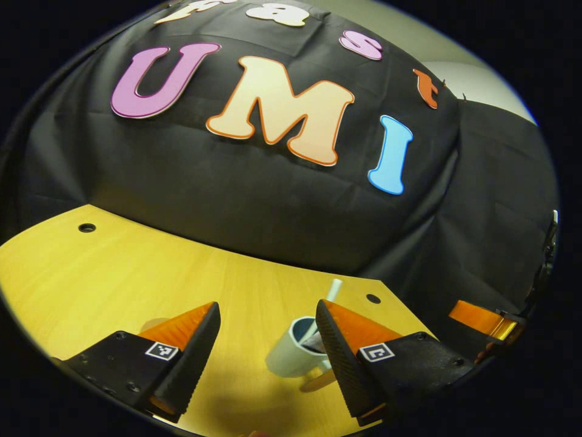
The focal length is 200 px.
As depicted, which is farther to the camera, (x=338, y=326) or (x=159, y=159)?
(x=159, y=159)

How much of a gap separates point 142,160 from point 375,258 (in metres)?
0.824

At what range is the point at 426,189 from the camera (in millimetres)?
598

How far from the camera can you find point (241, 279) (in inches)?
16.14

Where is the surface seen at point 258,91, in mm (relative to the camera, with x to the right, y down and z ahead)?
(-72, -369, 390)

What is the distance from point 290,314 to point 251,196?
0.335m

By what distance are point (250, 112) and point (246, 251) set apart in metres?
0.435

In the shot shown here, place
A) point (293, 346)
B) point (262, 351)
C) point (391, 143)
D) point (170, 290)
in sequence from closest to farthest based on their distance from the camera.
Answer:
point (293, 346)
point (262, 351)
point (170, 290)
point (391, 143)

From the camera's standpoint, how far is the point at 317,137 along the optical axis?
0.472 meters

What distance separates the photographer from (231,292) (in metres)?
0.349

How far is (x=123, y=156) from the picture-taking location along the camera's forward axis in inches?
14.17

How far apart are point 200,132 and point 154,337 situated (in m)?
0.483

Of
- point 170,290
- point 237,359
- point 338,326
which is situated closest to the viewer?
point 338,326

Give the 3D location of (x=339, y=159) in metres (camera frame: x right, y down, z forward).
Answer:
(0.138, -0.183, 0.505)

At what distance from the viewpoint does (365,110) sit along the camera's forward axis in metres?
0.466

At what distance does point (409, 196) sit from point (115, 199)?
95.3 centimetres

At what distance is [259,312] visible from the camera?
314 millimetres

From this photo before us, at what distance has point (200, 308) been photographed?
0.113 metres

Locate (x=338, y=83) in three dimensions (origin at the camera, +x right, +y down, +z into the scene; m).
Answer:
(0.152, -0.448, 0.427)

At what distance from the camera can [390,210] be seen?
1.935ft

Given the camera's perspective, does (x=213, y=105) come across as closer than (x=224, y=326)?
No

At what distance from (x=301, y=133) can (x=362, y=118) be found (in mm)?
208
